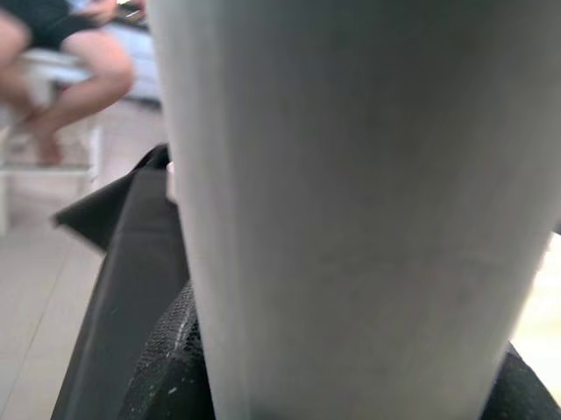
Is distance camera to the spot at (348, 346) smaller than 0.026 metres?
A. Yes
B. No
B
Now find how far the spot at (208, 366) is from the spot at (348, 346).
0.026 metres
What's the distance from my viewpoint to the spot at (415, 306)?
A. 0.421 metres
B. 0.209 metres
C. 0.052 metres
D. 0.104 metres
C
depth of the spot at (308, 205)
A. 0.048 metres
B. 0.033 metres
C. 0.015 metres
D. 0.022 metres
A
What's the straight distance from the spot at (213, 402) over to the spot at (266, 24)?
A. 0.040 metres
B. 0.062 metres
B
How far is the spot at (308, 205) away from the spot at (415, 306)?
0.022 metres
